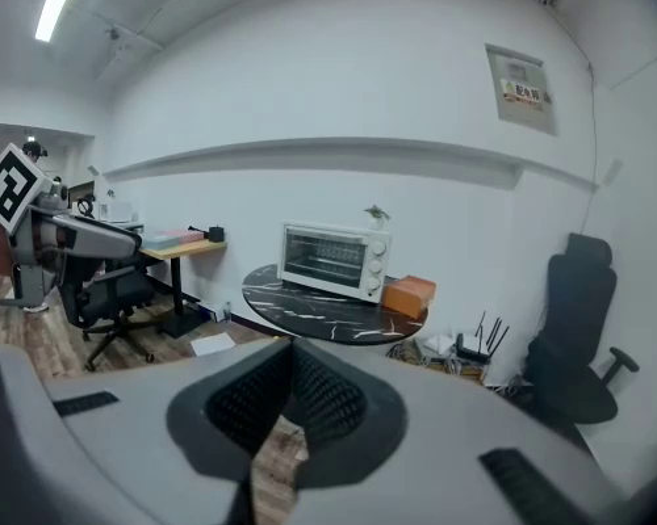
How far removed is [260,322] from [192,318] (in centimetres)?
61.7

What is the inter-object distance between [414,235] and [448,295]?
43.6 centimetres

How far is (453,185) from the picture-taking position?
1.04 m

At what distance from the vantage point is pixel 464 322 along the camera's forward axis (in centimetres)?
117.4

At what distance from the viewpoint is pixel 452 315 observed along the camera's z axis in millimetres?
1185

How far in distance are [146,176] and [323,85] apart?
2279mm

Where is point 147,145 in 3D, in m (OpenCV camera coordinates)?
(-1.929, -1.252, 1.373)

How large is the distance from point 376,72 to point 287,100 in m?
0.58

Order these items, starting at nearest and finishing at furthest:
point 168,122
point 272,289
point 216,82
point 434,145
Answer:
point 272,289, point 434,145, point 216,82, point 168,122

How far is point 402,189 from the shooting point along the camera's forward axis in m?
1.11

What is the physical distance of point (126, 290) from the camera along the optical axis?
2.814 ft

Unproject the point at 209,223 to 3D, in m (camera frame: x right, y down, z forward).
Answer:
(-1.022, -0.323, 1.491)

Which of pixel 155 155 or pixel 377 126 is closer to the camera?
pixel 377 126

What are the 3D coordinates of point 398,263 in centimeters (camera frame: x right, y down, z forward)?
(43.0, 0.8, 120.2)

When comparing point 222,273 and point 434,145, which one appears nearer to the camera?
point 434,145

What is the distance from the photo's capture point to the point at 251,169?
1306 millimetres

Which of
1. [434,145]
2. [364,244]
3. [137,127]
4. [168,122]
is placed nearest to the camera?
[364,244]

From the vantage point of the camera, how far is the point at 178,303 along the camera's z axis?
138.3cm

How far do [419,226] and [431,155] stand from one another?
16.95 inches

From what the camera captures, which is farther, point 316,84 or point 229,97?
point 229,97

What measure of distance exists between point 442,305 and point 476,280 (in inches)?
10.24

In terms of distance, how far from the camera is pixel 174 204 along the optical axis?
1571 millimetres

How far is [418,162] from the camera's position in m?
1.06
